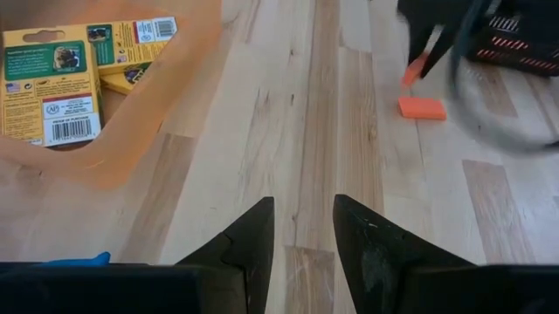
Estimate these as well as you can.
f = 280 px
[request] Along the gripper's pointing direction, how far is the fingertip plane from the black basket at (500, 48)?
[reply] 28.6 cm
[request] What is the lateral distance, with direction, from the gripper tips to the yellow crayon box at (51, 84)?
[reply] left: 21.1 cm
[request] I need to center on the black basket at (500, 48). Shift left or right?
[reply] right
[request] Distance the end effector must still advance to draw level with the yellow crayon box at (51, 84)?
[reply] 15.5 cm
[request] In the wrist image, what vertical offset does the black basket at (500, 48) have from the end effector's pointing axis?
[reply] up: 6.8 cm
